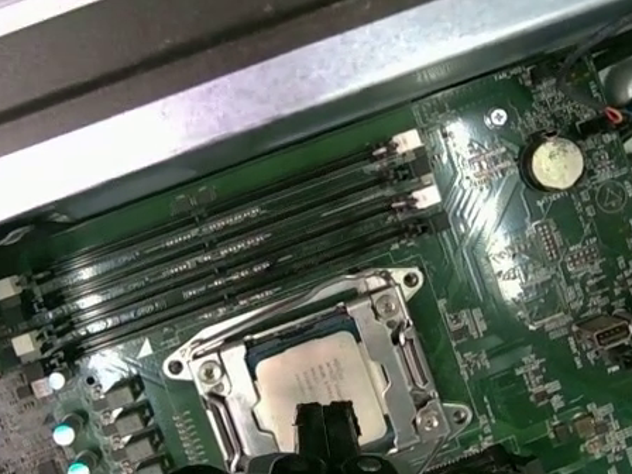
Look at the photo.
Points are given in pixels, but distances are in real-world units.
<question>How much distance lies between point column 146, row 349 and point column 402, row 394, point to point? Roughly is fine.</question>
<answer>10 centimetres</answer>
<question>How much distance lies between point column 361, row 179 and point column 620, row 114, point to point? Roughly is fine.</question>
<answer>9 centimetres</answer>
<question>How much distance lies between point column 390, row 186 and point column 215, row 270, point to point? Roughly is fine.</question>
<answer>7 centimetres</answer>
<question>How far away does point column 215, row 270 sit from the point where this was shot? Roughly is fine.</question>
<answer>21 centimetres</answer>
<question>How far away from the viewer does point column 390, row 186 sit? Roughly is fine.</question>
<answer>21 centimetres</answer>
